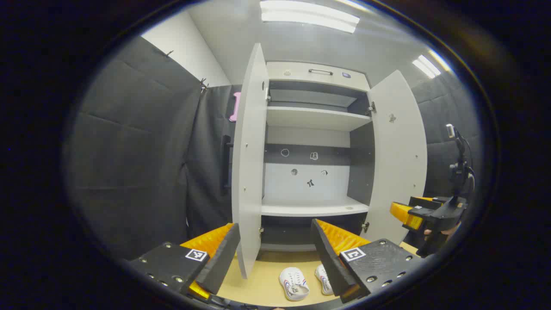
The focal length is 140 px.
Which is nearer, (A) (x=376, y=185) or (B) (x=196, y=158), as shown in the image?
(A) (x=376, y=185)

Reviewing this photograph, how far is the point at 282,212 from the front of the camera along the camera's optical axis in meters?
0.47

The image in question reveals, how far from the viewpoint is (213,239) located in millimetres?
103

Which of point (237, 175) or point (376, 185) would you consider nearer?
point (237, 175)

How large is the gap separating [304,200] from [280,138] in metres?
0.39

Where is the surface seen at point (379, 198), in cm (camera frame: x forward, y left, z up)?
(42.4, -42.7, -20.0)

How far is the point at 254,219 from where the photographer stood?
36.5 centimetres

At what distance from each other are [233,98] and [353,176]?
1.08m

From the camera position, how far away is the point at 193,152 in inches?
31.70

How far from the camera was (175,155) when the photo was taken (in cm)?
75.9

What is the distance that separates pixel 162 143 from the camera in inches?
29.50

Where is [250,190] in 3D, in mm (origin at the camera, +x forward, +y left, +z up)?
(324, 61, -97)

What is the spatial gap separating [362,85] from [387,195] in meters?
0.63

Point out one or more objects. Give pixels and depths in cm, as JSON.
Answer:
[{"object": "open shoe cabinet", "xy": [316, 71], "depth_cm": 55.4}]

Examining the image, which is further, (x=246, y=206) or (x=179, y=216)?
(x=179, y=216)

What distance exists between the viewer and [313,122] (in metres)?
0.65

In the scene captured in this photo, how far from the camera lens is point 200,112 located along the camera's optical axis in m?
0.84

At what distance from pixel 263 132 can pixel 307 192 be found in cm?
45.3
